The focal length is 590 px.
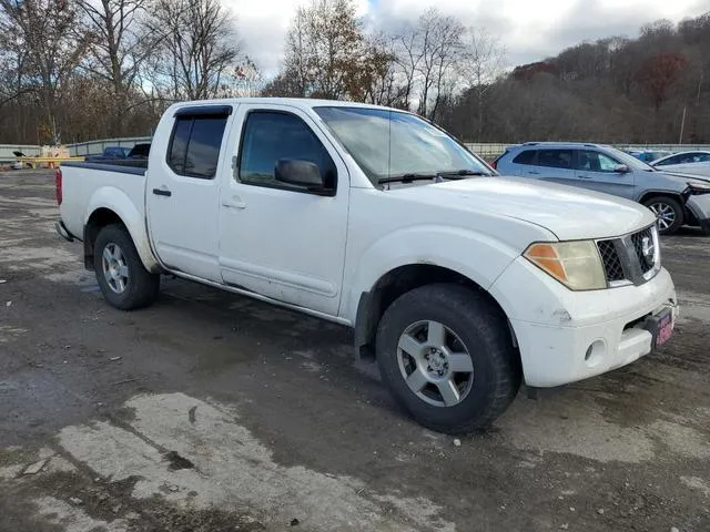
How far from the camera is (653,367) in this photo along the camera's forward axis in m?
4.36

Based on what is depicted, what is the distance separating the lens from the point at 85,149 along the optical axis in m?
41.4

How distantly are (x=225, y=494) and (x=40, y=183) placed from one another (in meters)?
24.0

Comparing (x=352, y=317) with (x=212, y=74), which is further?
(x=212, y=74)

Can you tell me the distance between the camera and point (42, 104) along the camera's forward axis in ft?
143

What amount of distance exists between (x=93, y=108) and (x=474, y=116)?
34.4 m

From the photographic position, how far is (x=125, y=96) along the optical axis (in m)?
44.3

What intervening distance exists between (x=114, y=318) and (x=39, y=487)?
2.85 m

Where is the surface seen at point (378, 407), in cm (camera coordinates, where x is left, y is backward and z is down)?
(-15, -373, 90)

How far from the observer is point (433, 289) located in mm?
3297

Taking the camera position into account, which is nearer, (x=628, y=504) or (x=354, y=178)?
(x=628, y=504)

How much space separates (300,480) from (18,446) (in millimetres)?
1604

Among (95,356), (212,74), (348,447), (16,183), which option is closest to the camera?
(348,447)

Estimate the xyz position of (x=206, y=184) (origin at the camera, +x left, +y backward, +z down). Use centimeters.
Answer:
(115, -457, -63)

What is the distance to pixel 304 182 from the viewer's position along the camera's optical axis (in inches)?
144

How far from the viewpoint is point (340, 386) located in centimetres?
407

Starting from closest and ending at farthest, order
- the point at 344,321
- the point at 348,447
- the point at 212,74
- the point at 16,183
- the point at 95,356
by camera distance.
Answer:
1. the point at 348,447
2. the point at 344,321
3. the point at 95,356
4. the point at 16,183
5. the point at 212,74

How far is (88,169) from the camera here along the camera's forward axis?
5836 millimetres

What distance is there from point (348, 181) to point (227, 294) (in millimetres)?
3144

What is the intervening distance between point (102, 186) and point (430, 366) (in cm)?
388

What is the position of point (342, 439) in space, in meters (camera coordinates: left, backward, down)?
(0.07, -3.32, 0.98)

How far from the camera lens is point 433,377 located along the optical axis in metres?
3.35
